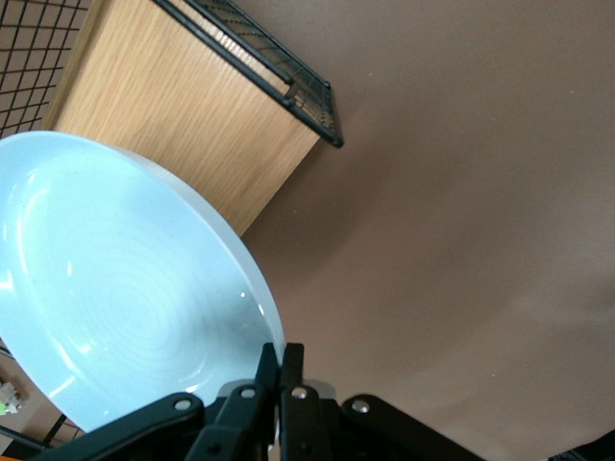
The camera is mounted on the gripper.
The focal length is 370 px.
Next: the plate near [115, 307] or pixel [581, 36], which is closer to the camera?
the plate near [115, 307]
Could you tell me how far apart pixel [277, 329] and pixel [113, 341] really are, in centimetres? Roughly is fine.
12 cm
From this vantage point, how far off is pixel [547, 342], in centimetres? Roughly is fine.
52 cm
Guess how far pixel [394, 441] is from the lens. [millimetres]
95 mm
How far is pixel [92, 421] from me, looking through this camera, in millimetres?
205 mm
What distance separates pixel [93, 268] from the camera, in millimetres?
190 mm
